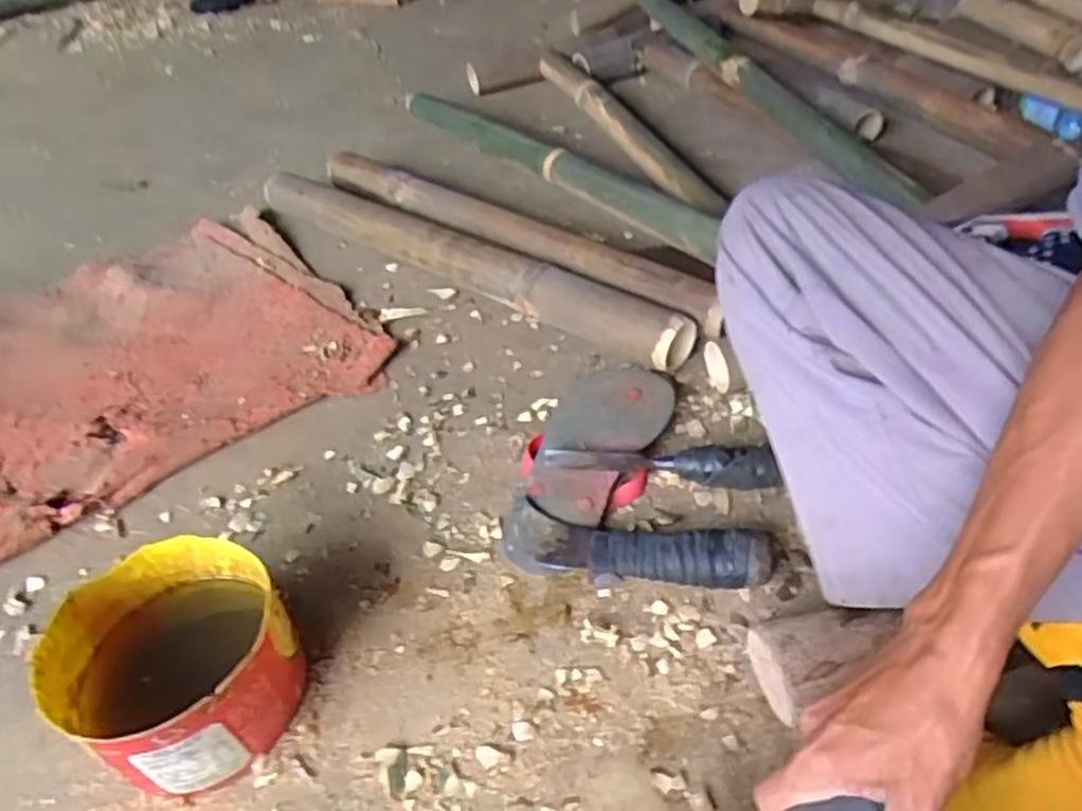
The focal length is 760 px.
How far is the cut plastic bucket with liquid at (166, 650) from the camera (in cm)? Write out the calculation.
Edge pixels: (29, 666), (305, 666)
Physical size ≈ 19.5 cm
Apparent size = 305 - 29 = 276 px
Distance from the camera = focal length · physical size / apparent size = 760 · 19.5 / 276 = 53.7 cm
